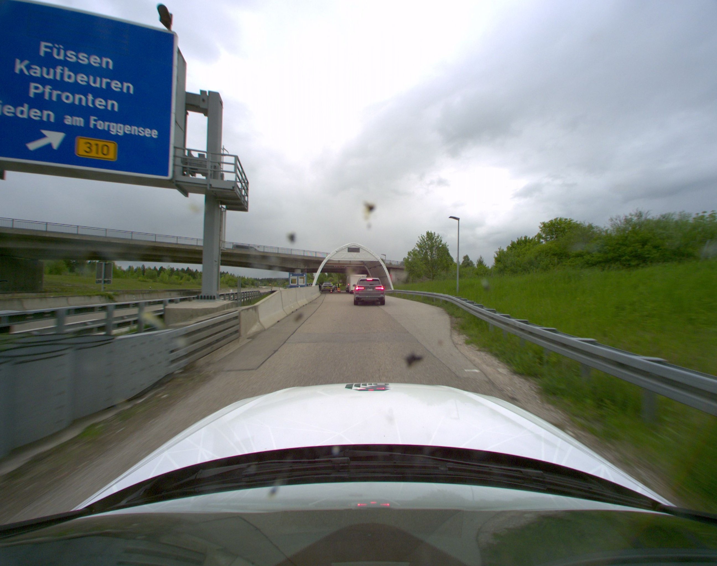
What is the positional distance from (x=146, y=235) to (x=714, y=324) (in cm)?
4889

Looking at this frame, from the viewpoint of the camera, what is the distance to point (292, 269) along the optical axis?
2237 inches

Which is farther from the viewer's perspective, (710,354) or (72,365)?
(710,354)

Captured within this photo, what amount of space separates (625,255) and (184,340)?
823 inches

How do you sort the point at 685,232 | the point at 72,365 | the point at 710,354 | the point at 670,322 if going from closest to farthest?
the point at 72,365 < the point at 710,354 < the point at 670,322 < the point at 685,232

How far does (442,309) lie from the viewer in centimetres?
1376

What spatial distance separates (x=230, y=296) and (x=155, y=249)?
3045cm

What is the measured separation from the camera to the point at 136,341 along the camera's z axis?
3.54m

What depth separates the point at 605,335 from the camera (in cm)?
572

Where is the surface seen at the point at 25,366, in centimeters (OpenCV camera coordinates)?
(-307, 76, 244)

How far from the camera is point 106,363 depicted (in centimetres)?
310

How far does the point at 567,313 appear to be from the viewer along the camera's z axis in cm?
736

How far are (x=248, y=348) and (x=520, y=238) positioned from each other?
115ft

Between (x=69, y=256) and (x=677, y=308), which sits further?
(x=69, y=256)

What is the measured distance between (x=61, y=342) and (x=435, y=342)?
258 inches

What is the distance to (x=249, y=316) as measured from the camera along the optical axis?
7603 millimetres

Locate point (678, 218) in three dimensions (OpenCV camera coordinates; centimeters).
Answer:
(1805, -355, 1537)

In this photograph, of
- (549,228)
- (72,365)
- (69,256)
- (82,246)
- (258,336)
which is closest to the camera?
(72,365)

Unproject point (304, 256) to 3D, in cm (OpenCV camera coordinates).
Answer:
(-1173, -501, 5367)

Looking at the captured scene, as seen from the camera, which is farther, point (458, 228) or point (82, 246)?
point (82, 246)

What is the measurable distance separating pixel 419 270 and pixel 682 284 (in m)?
40.0

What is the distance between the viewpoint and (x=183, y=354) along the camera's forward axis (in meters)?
4.42

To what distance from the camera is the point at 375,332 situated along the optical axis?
8034 millimetres
